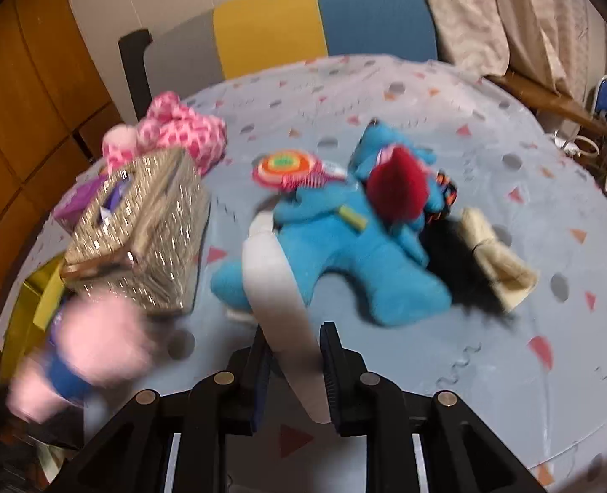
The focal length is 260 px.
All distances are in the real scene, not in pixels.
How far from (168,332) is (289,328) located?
0.610 ft

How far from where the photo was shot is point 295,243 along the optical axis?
18.2 cm

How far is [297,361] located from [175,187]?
7.98 inches

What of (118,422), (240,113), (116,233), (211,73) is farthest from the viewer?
(211,73)

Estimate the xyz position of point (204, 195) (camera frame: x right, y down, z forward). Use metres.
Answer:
(-0.121, -0.064, 0.299)

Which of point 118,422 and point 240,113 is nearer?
point 118,422

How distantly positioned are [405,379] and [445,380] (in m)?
0.03

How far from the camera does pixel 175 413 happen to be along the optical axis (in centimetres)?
6.1

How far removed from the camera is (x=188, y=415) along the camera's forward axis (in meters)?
0.06

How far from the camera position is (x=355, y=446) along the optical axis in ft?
0.45

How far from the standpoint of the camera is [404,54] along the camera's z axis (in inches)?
24.82

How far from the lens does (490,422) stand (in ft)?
0.40

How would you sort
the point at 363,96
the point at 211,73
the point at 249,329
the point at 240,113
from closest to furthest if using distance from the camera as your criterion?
the point at 249,329
the point at 363,96
the point at 240,113
the point at 211,73

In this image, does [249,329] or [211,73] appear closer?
[249,329]

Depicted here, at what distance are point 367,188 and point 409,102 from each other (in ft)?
0.97

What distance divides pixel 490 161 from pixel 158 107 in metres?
0.48

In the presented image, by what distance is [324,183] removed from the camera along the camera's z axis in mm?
203

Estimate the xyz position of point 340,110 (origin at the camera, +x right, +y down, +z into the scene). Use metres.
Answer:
(0.068, -0.250, 0.423)

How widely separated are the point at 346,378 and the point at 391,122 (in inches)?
15.89

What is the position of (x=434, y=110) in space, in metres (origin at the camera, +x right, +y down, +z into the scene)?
(0.220, -0.229, 0.349)

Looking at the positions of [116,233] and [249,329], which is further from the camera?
[249,329]

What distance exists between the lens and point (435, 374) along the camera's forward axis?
16.0 centimetres

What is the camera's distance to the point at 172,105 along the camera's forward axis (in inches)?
11.89
